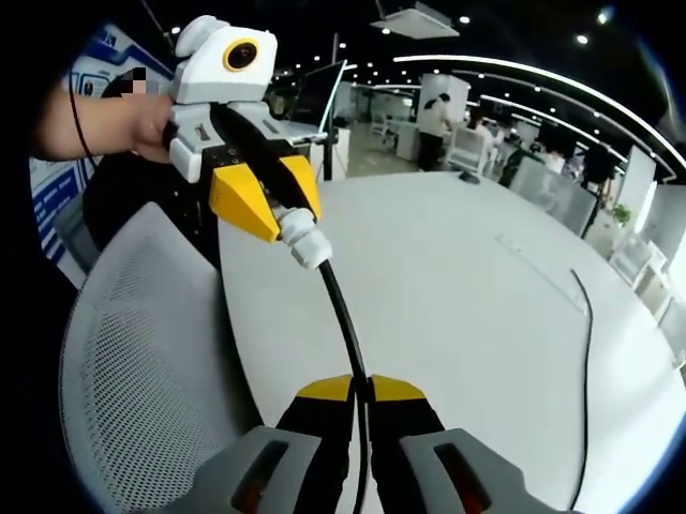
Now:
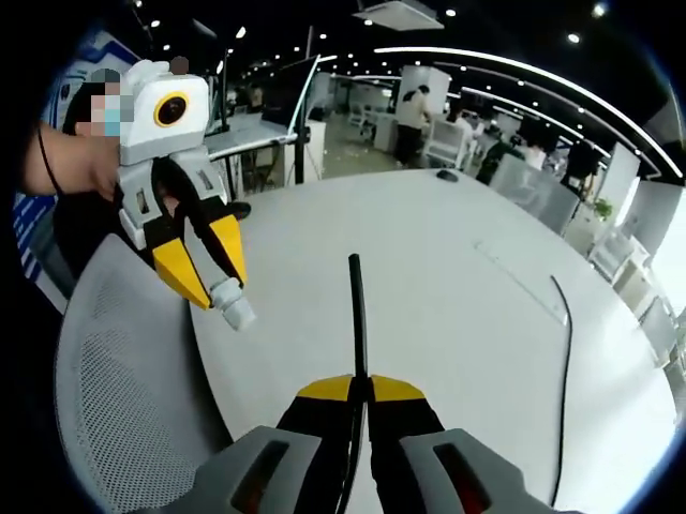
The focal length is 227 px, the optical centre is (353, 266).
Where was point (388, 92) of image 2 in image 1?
[409, 101]
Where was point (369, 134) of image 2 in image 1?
[391, 143]
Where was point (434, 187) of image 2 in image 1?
[456, 187]
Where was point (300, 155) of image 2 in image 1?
[329, 155]
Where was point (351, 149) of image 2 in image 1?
[374, 157]
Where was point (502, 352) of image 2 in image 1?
[526, 332]
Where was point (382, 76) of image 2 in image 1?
[402, 85]
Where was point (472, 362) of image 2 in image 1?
[497, 338]
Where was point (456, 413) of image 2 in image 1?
[484, 386]
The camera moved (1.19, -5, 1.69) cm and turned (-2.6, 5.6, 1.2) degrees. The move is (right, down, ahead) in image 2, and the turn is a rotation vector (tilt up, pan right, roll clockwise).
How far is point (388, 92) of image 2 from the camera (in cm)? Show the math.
Same point in image 1: (409, 101)
Lens distortion: too large to triangulate
Depth by eye ≈ 407.6 cm
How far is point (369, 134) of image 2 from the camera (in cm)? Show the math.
Same point in image 1: (391, 143)
Lens distortion: too large to triangulate
Depth by eye ≈ 412.0 cm
